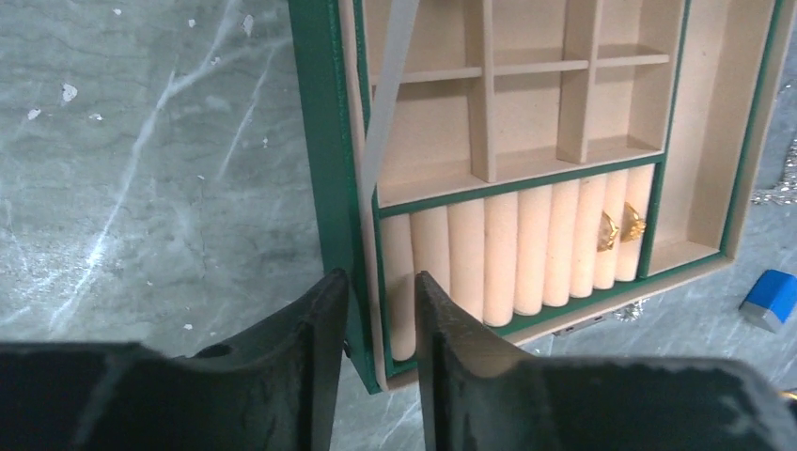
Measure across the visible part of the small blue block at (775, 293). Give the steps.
Actual span ≈ 5.4 cm
Edges: (756, 324), (788, 274)
Apparent span = sqrt((788 - 756)^2 + (324 - 274)^2) = 59 px
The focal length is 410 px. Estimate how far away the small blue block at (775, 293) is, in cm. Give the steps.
Depth = focal length * actual span / apparent span = 410 * 5.4 / 59 = 37.5 cm
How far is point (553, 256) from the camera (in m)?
0.183
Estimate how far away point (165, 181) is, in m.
0.161
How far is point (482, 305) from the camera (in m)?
0.176
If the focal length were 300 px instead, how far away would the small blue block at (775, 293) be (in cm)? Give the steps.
Depth = focal length * actual span / apparent span = 300 * 5.4 / 59 = 27.5 cm
